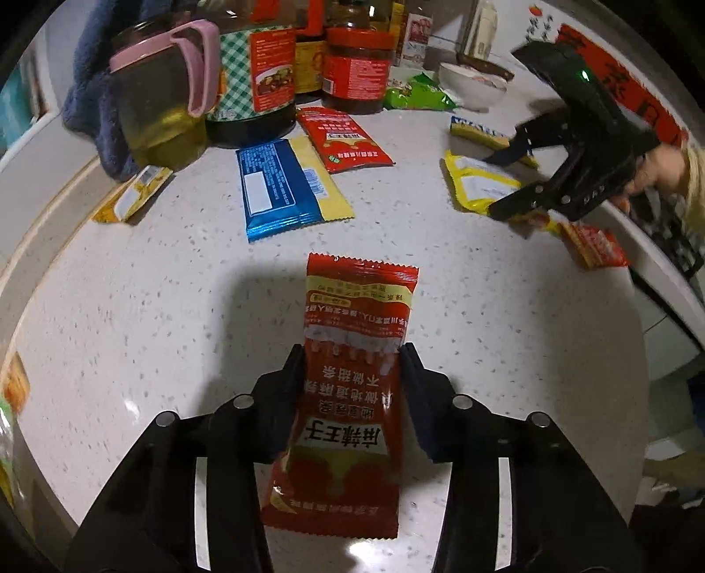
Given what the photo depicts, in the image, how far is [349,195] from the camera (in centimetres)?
19.3

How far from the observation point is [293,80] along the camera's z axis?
0.657 feet

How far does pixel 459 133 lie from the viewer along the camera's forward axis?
28.3 centimetres

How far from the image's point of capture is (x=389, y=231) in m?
0.177

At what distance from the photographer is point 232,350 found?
0.407 feet

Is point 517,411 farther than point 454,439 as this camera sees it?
Yes

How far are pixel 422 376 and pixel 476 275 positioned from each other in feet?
0.330

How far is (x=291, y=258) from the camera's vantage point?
6.21 inches

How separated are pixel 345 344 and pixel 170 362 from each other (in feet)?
0.308

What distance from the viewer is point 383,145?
243mm

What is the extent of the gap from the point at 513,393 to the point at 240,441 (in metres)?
0.137

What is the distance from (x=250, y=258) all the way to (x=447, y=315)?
12.1 centimetres

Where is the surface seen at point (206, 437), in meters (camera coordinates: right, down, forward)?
(-0.046, 0.047, 0.066)

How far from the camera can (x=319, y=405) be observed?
0.342 ft

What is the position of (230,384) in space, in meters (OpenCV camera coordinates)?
(-0.059, 0.047, 0.115)

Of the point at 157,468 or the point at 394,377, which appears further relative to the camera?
the point at 394,377

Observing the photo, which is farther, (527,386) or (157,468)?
(527,386)
